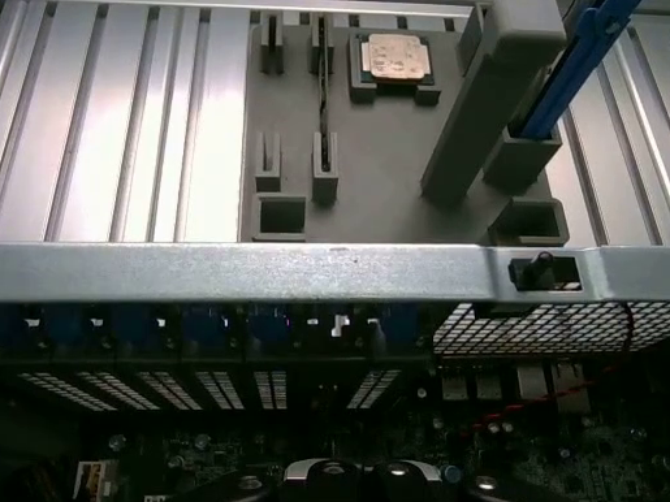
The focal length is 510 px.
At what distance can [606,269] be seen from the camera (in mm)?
142

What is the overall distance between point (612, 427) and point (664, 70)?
315mm

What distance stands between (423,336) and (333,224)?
0.566 feet

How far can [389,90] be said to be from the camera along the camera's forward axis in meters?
0.385

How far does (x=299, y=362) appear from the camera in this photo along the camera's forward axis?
6.60 inches

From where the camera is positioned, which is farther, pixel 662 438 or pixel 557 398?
pixel 662 438

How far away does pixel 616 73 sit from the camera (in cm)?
42.3

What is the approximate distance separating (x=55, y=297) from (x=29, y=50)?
0.349 m

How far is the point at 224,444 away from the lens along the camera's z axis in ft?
0.829

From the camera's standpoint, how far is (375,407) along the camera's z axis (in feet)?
0.840

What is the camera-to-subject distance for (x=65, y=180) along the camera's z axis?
0.337 meters

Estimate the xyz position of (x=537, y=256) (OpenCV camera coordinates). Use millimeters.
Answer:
(54, 2, 137)

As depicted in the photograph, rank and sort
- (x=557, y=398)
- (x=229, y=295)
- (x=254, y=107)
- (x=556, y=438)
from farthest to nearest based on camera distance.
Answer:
(x=254, y=107), (x=556, y=438), (x=557, y=398), (x=229, y=295)

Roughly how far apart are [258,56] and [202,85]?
4.9 centimetres

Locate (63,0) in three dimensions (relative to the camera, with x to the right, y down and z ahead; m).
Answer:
(-0.223, -0.205, 0.417)

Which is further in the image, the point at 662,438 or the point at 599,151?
the point at 599,151

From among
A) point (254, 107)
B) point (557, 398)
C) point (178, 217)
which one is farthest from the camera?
point (254, 107)

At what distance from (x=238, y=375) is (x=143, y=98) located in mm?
272

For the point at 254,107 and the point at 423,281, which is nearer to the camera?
the point at 423,281

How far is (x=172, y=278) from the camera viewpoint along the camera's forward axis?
13.0 centimetres

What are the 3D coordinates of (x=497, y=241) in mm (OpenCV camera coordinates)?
(105, -6, 331)

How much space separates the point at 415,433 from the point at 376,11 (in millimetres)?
342

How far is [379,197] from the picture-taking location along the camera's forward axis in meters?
0.346
